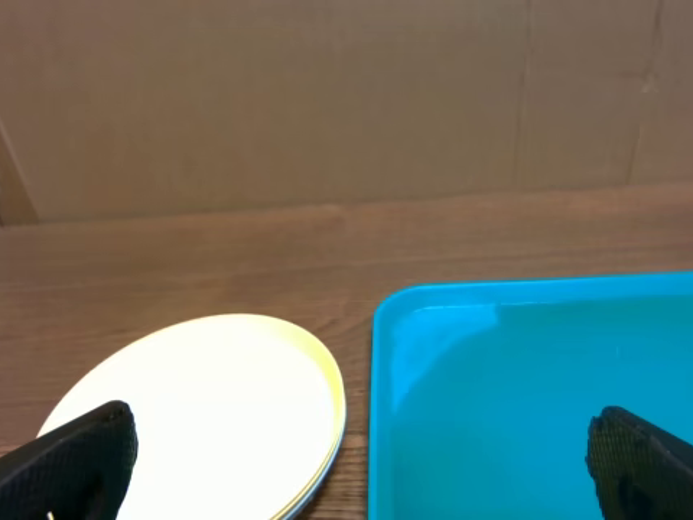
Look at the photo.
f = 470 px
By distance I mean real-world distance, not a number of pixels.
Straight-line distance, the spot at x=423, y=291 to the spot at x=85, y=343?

Straight line: 28.9 cm.

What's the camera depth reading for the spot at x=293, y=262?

The depth is 48.8 cm.

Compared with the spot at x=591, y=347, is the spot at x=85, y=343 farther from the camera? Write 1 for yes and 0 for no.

1

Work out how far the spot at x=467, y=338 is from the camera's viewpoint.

About 35.3 cm from the camera.

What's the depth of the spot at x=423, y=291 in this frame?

About 39.2 cm from the camera.

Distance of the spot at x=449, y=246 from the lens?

48.5 cm, roughly.

